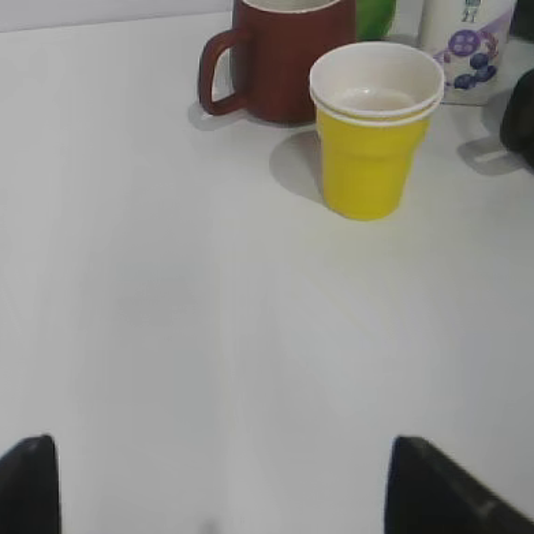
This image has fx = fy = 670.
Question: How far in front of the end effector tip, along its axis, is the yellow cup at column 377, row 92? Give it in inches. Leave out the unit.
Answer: 12.7

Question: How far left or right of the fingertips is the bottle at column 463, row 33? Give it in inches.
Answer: right: 6.5

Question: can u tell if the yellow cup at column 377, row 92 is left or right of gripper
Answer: right

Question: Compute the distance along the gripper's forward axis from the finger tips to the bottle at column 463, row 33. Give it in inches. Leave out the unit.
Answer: 15.0

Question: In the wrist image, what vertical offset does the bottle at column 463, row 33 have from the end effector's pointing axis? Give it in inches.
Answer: up: 3.3

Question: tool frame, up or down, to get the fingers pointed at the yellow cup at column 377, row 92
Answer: up

